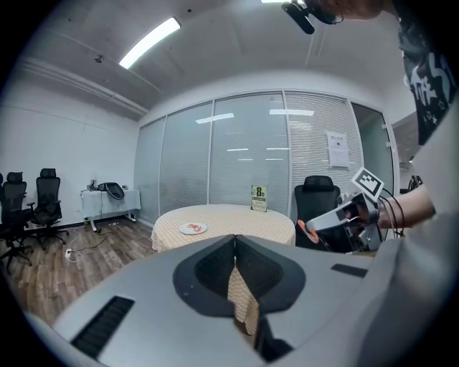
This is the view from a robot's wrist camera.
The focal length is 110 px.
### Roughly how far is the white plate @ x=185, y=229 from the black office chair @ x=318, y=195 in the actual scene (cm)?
approx. 128.6 centimeters

